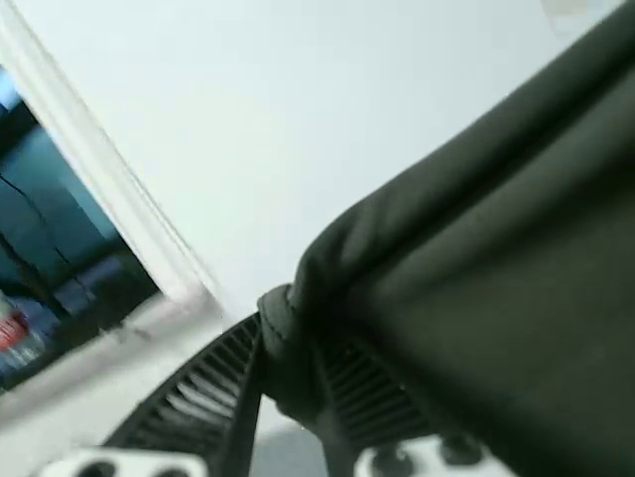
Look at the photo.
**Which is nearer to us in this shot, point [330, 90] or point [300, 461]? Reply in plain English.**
Point [330, 90], by the look of it.

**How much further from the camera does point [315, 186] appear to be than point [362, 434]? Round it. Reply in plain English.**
Around 19 inches deeper.

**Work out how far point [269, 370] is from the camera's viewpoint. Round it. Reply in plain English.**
It's roughly 5 inches from the lens.

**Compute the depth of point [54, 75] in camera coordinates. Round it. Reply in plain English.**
Roughly 22 inches from the viewpoint.

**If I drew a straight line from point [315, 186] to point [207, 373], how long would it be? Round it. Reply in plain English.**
About 18 inches.

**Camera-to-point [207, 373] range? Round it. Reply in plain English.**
Somewhere near 4 inches.

